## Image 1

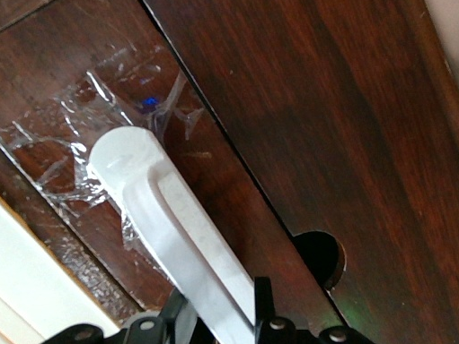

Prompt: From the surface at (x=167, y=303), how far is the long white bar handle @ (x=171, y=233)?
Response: 1in

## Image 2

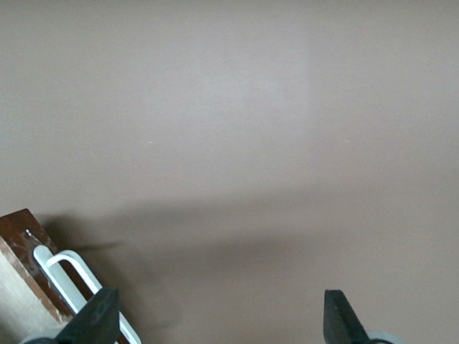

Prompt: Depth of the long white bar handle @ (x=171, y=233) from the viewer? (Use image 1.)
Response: 6in

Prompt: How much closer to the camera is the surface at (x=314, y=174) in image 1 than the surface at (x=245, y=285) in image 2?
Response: 17in

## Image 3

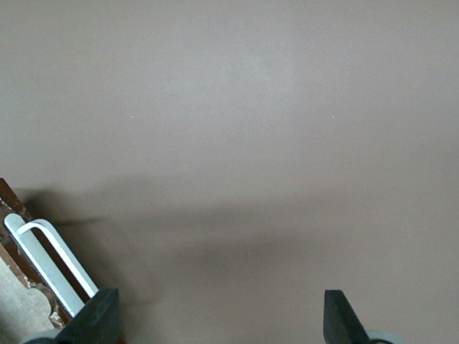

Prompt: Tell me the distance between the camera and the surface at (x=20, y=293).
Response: 18in

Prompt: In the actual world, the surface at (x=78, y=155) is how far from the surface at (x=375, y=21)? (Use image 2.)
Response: 21in

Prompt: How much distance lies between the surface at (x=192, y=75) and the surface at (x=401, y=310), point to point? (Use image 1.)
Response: 7in

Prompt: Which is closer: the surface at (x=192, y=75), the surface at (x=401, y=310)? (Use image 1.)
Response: the surface at (x=192, y=75)

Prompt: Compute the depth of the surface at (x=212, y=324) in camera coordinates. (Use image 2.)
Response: 25in

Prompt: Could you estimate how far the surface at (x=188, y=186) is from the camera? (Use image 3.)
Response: 23in

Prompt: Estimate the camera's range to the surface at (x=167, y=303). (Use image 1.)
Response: 5in

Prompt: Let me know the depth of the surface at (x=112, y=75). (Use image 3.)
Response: 22in

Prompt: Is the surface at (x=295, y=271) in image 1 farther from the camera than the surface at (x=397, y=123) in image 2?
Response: no

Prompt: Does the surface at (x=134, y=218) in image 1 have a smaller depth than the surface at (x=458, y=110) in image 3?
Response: yes

